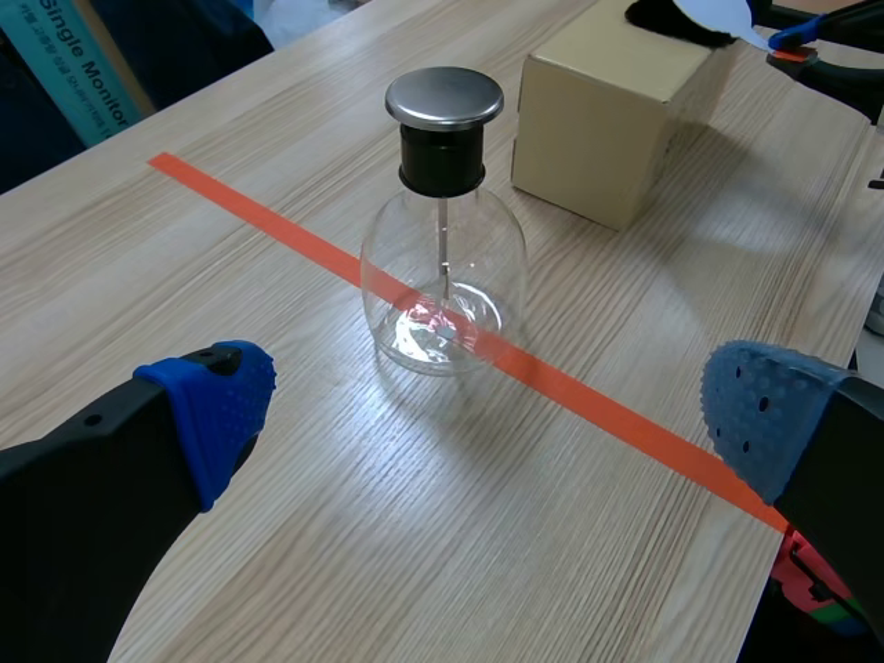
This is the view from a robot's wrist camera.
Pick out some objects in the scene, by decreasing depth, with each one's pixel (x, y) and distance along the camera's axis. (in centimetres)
1. beige cardboard box: [608, 104], 33.5 cm
2. orange tape strip: [687, 459], 28.8 cm
3. clear glass bottle: [445, 267], 26.7 cm

